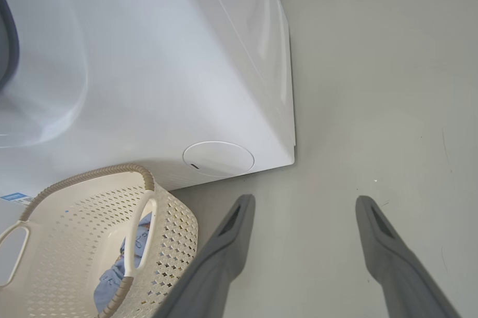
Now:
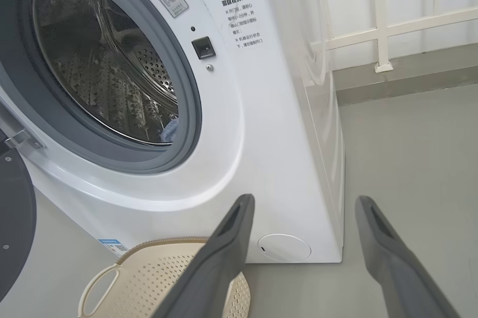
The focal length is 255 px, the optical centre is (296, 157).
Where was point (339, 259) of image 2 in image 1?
[291, 161]
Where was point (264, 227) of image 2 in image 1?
[185, 138]
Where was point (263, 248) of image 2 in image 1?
[194, 165]
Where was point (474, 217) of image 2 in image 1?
[446, 83]
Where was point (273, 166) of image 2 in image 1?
[140, 36]
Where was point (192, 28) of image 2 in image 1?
out of view
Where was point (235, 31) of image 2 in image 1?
out of view
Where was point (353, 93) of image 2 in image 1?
out of view
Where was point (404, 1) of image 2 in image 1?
out of view
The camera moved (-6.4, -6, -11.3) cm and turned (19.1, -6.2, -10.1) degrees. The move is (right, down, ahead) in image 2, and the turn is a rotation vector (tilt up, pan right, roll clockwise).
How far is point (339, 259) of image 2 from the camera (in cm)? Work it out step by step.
Same point in image 1: (291, 161)
Lens distortion: small
Corrected for the turn = (291, 161) rotated by (-19.1, 6.2, 10.1) degrees = (311, 251)
Parallax in x = 311 - 339 = -28 px
Pixels from centre = 311 - 296 = 15 px
Depth = (focal length * move right - pixels from centre * move ahead) / parallax = (255 * (-6.4) - 15 * (-11.3)) / (-28) = (-1632 - (-169.5)) / (-28) = -1462.5 / (-28) = 52.2 cm
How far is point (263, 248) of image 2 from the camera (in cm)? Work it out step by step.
Same point in image 1: (194, 165)
Lens distortion: small
Corrected for the turn = (194, 165) rotated by (-19.1, 6.2, 10.1) degrees = (213, 235)
Parallax in x = 213 - 263 = -50 px
Pixels from centre = 213 - 296 = -83 px
Depth = (focal length * move right - pixels from centre * move ahead) / parallax = (255 * (-6.4) - (-83) * (-11.3)) / (-50) = (-1632 - 937.9) / (-50) = -2569.9 / (-50) = 51.4 cm
